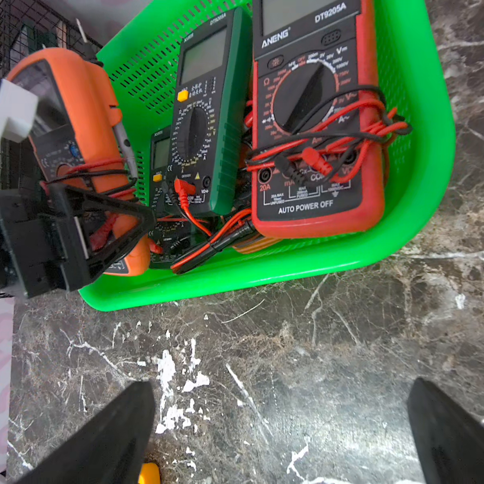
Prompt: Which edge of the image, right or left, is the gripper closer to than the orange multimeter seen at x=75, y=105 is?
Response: Right.

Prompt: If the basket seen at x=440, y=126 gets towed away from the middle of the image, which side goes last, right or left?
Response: Left.

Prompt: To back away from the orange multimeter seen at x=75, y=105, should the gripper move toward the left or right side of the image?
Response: Right.

